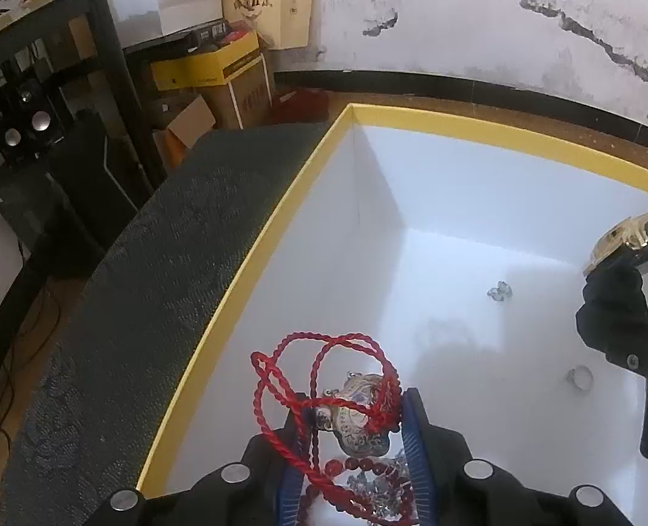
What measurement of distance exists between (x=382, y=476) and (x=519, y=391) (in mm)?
101

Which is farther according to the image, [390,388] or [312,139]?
[312,139]

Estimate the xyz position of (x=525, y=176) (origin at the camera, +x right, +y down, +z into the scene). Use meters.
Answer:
(0.131, -0.061, 0.215)

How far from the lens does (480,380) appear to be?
20.7 cm

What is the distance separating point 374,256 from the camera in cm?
28.0

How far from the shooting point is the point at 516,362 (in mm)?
211

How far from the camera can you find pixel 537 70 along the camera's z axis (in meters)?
1.17

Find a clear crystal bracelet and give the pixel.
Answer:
[375, 492]

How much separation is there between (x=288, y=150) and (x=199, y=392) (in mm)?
331

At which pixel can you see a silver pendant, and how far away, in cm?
[349,416], 10.2 cm

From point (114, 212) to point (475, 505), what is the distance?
3.308 feet

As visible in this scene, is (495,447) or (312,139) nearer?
(495,447)

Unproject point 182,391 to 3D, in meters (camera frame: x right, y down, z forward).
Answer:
(-0.048, 0.042, 0.113)

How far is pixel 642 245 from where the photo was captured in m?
0.10

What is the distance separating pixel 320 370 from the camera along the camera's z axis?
22.4 centimetres

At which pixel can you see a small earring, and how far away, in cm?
(499, 292), 24.4 cm

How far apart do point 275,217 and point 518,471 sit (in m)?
0.19

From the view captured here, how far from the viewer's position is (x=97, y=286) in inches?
11.81

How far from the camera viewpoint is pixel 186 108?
3.074 feet
